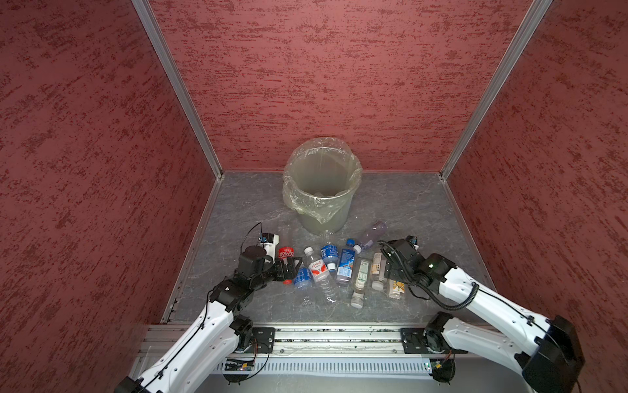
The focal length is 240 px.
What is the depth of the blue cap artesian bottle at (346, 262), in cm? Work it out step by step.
Opposite edges: (342, 286), (350, 239)
Actual size ≈ 18.3 cm
Apparent size = √((350 − 342)² + (286 − 239)²) = 48 px
Distance from the camera = focal length × actual size / apparent size = 240 × 18.3 / 48 = 91.5 cm
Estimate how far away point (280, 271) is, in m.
0.712
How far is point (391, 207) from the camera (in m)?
1.103
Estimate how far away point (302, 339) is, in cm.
77.4
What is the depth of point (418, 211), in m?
1.092
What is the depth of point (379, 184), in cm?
119.4
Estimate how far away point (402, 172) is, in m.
1.242
